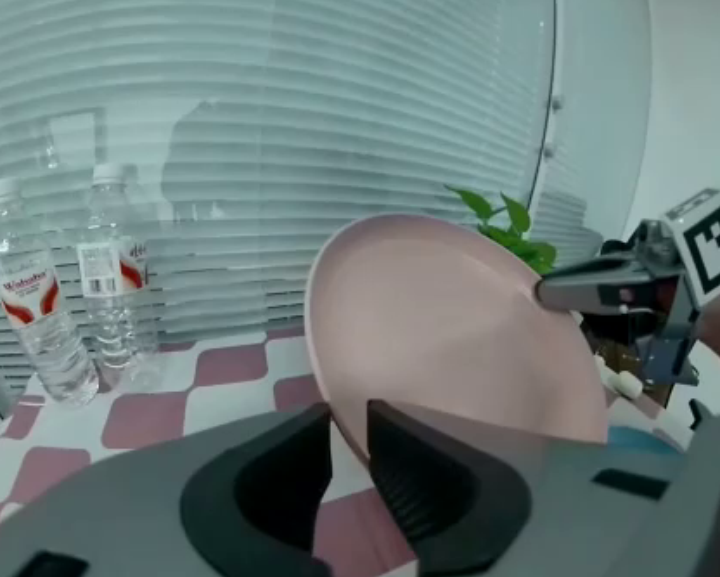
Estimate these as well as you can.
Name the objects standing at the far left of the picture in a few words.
Two clear plastic water bottles
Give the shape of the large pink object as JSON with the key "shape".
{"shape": "round"}
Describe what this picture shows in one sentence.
A gripper with dark fingers holds the edge of a pink plate, which another gripper also touches on the right, above a checkered surface with water bottles and window blinds behind.
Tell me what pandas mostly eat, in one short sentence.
Pandas mostly eat bamboo.
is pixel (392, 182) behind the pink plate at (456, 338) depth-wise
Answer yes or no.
Yes
